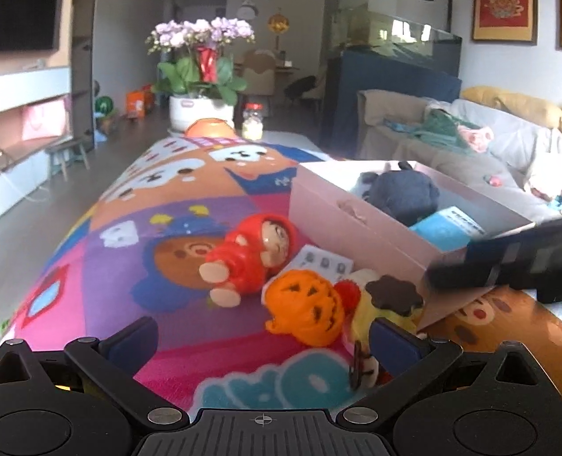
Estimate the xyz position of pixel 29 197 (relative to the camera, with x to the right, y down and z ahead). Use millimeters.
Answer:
(-1452, -193, 1523)

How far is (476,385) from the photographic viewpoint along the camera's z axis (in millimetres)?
64

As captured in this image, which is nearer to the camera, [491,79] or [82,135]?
[491,79]

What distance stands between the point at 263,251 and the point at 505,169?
148.9cm

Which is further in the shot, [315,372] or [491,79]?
[491,79]

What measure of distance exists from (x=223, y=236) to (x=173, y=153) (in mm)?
303

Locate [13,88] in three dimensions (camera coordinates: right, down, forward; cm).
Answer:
(-148.4, -81.3, 129.7)

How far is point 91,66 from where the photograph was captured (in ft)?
7.148

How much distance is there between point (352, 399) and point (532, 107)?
72.65 inches

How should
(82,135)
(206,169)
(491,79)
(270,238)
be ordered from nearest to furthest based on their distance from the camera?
(270,238)
(206,169)
(491,79)
(82,135)

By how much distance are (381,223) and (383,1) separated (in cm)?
287.5

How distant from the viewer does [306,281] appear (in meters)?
0.207

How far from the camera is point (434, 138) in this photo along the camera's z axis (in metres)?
1.473

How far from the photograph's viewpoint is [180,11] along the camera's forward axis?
4.938m

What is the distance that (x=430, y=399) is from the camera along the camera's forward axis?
6.2 cm

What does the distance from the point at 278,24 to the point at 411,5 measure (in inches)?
133.72

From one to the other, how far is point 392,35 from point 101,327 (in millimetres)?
2686

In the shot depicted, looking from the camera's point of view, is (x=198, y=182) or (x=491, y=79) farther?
(x=491, y=79)

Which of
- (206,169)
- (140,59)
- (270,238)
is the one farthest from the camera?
(140,59)

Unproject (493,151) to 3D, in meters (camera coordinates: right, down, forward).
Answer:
(1.218, -0.445, 1.588)

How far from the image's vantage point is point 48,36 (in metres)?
1.547

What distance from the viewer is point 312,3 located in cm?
474.9

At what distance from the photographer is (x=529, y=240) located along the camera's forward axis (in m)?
0.165
